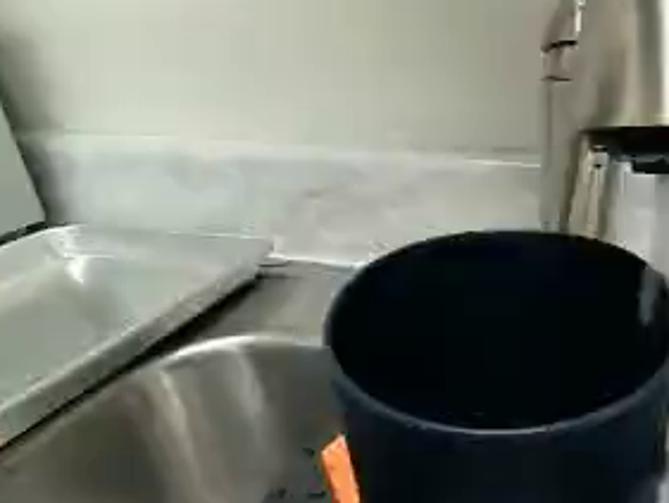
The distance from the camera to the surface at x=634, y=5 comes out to 12.1 centimetres.
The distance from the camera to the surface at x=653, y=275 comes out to 11.8 centimetres.
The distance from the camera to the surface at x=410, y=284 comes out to 14.9 centimetres.
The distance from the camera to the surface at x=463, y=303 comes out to 15.6 centimetres.
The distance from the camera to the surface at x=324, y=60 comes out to 48.1 centimetres.
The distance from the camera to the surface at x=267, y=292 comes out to 46.4 centimetres.
